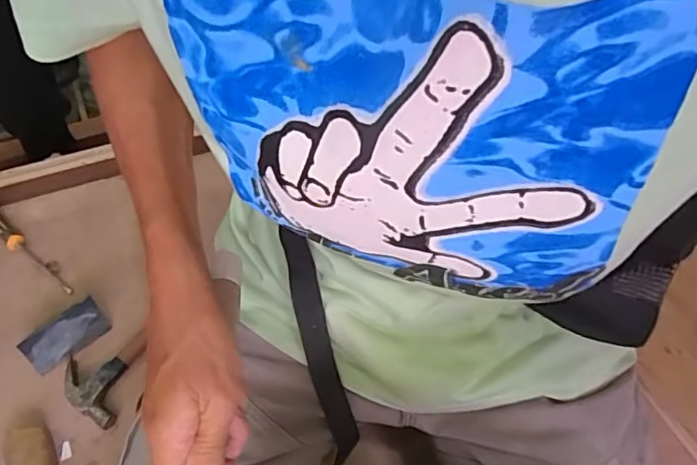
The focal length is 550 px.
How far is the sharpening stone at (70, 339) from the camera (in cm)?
76.0
